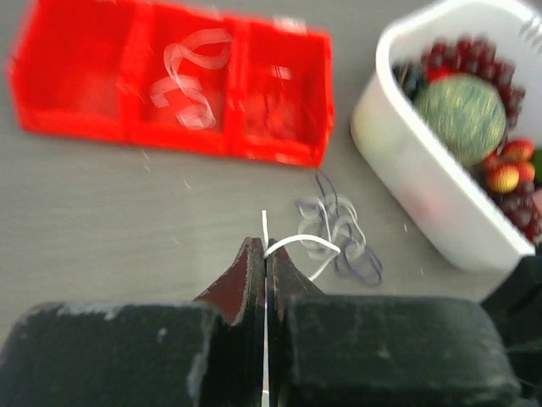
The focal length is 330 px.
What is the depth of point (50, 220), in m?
0.382
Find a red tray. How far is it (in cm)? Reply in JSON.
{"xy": [85, 64], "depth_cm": 44.9}
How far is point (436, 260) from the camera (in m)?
0.460
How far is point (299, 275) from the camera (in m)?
0.098
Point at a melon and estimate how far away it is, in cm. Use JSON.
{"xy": [460, 106], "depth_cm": 39.9}
